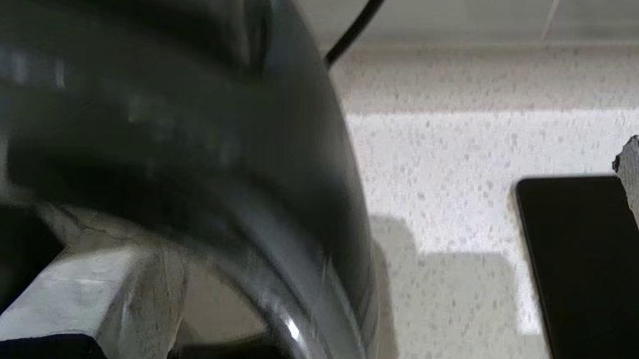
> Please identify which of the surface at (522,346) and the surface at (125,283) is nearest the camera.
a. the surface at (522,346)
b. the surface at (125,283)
b
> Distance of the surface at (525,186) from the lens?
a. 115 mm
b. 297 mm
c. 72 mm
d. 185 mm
b
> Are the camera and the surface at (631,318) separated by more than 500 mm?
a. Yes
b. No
b
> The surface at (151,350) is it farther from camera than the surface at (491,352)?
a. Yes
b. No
b
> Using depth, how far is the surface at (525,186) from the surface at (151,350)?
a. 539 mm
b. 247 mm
b
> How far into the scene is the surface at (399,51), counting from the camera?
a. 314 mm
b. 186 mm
a
